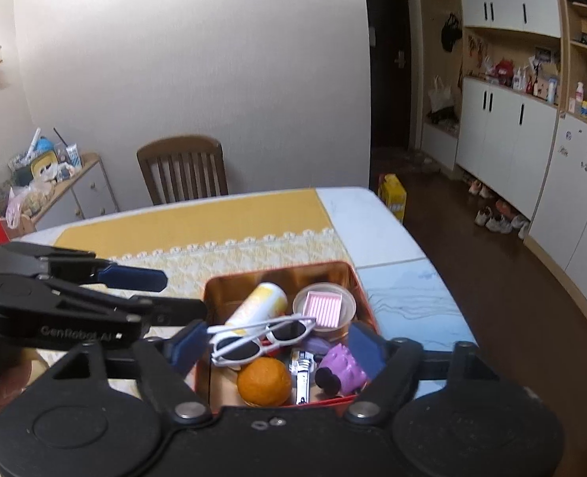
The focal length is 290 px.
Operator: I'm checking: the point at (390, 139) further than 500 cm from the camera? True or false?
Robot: false
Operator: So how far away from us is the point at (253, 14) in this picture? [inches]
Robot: 36.8 in
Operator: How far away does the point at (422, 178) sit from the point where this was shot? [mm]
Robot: 2440 mm
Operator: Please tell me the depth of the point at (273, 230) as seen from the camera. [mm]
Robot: 538 mm
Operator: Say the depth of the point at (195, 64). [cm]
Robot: 101.3 cm
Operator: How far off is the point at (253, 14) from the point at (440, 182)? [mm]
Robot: 2087 mm
